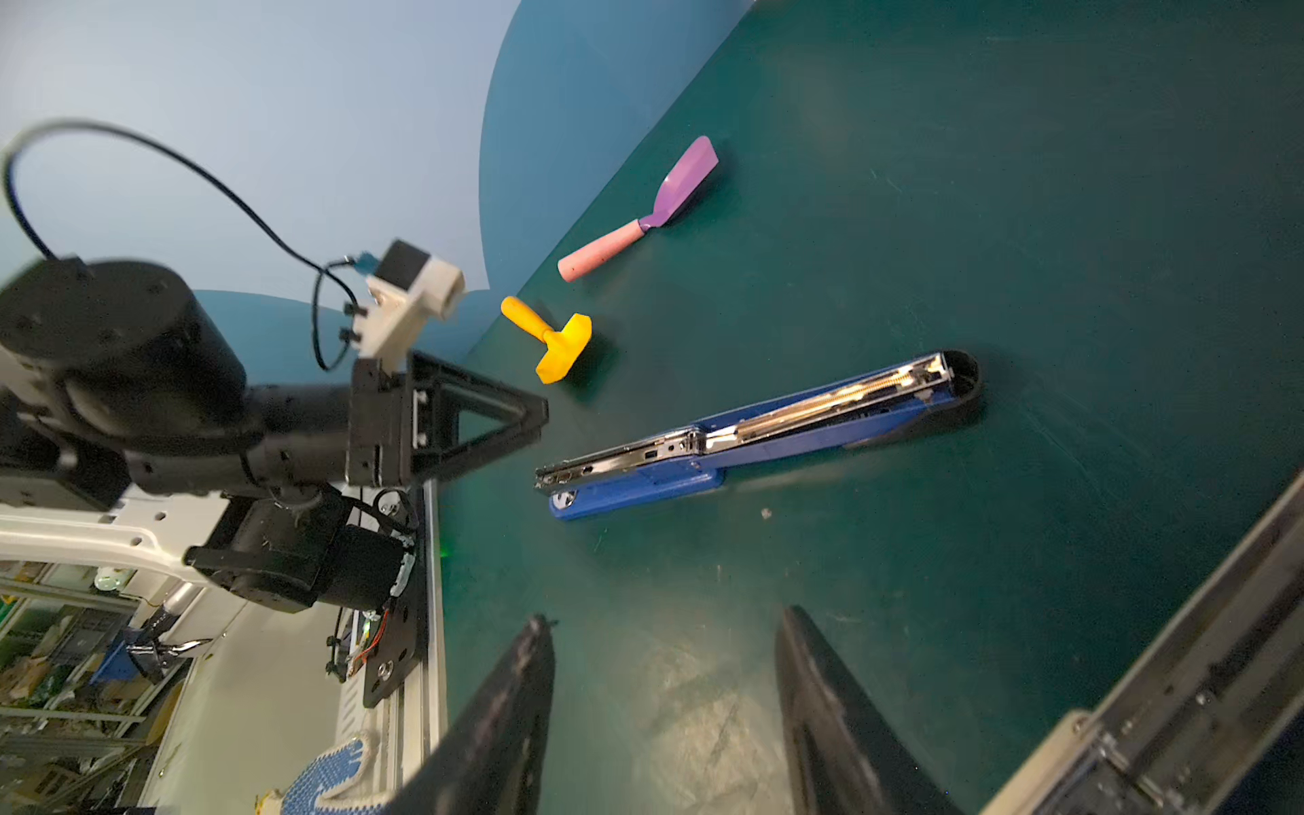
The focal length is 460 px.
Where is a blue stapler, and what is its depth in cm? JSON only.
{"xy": [921, 394], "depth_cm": 20.0}
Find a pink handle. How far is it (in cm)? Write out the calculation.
Pixel: (591, 256)
Opposite edges: (560, 274), (641, 227)
Size in pixels = sqrt((641 - 560)**2 + (274 - 227)**2) = 94 px
Actual size ~ 9.9 cm
Depth = focal length * actual size / size in pixels = 460 * 9.9 / 94 = 48.4 cm
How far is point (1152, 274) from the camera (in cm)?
18.8
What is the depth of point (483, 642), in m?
0.335
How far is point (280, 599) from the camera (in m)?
0.346
